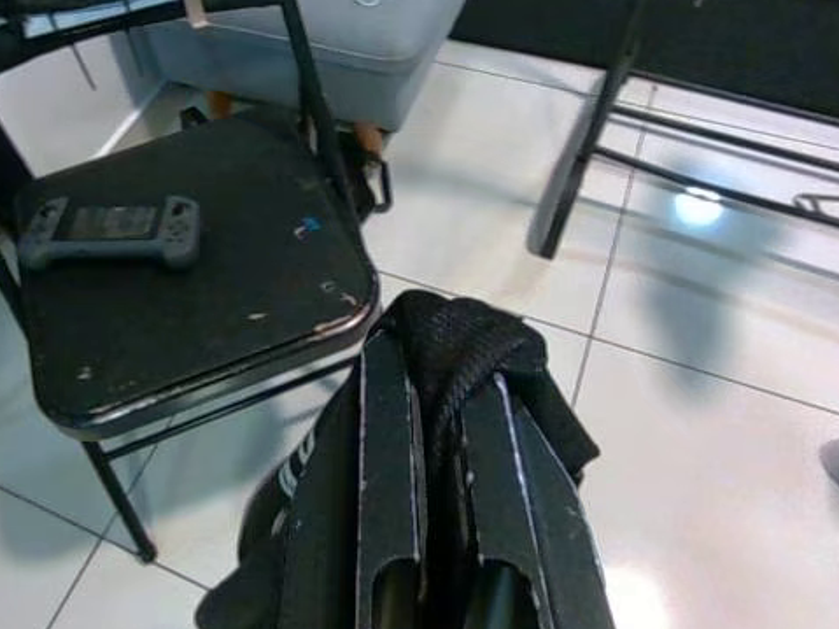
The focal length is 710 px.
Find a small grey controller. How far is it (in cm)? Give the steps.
Pixel: (162, 233)
Edges: (25, 233), (198, 233)
Size in the image = 198 - 25 = 173 px
Actual size: about 19.5 cm
Depth = focal length * actual size / size in the image = 710 * 19.5 / 173 = 80.0 cm
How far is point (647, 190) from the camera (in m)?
1.218
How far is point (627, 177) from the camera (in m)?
1.235
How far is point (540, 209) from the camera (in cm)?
120.0
